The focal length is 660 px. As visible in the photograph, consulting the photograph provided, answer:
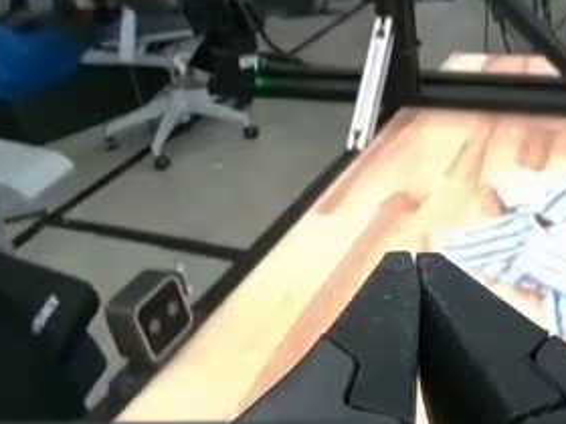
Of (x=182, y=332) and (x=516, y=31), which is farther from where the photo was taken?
(x=516, y=31)

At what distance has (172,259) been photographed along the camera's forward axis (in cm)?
216.3

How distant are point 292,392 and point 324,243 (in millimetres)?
483

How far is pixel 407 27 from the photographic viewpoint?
71.0 centimetres

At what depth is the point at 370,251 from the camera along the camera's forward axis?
523 millimetres

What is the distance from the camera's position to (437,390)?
0.09 meters

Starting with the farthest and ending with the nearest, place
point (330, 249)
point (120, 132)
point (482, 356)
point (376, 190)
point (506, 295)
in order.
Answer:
point (120, 132) > point (376, 190) > point (330, 249) > point (506, 295) > point (482, 356)

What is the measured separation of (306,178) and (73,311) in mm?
1560

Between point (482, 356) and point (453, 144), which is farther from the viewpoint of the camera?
point (453, 144)

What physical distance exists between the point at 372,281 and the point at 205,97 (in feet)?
9.81

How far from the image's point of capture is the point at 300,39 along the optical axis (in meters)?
3.83

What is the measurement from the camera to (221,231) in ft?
7.40

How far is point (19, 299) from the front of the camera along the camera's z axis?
98.7 cm

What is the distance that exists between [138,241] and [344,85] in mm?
1620

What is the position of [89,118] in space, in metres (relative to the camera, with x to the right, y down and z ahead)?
(-0.901, -0.450, 3.222)

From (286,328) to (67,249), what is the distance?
79.21 inches

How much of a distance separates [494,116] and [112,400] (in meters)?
0.48

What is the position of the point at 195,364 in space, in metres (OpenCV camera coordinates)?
(-0.056, 0.100, 0.452)

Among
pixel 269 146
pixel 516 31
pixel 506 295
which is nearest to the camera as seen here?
pixel 506 295

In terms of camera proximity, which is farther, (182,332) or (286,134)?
(286,134)

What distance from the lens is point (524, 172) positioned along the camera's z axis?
0.56 meters

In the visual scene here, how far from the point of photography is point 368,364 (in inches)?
2.67

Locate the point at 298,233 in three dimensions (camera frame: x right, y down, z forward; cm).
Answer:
(1.5, 1.7, 56.8)
